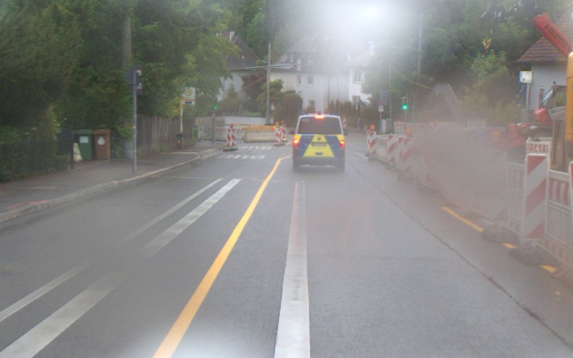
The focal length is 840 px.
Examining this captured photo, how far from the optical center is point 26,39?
2101cm

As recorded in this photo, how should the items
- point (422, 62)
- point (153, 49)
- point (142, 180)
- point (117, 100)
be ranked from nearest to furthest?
1. point (142, 180)
2. point (117, 100)
3. point (153, 49)
4. point (422, 62)

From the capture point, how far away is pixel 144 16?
32573mm

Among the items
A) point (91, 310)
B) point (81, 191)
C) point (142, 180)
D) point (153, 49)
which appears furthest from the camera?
point (153, 49)

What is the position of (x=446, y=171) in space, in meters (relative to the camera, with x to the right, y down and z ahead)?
(3.90, -0.18, 20.50)

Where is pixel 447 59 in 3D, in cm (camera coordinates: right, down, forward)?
(1367, -968, 7051)

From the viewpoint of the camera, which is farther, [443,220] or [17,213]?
[443,220]

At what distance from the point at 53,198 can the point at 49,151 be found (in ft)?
27.1

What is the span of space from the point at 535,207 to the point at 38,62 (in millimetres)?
13135

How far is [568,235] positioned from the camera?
981 centimetres

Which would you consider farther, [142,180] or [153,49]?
[153,49]

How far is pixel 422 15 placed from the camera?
72.3 m

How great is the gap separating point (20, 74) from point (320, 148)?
1185 centimetres

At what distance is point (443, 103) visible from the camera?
2742 inches

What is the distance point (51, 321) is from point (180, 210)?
29.2 feet

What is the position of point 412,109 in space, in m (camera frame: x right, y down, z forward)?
(11.13, -5.91, 74.01)

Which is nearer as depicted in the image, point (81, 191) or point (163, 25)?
point (81, 191)

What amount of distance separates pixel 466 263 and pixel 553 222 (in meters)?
1.32

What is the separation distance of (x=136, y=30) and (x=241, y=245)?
72.0 feet

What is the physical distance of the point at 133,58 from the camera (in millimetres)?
30798

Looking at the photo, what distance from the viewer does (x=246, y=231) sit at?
501 inches

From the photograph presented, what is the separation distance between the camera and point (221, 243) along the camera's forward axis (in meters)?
11.3

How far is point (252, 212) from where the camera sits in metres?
15.5
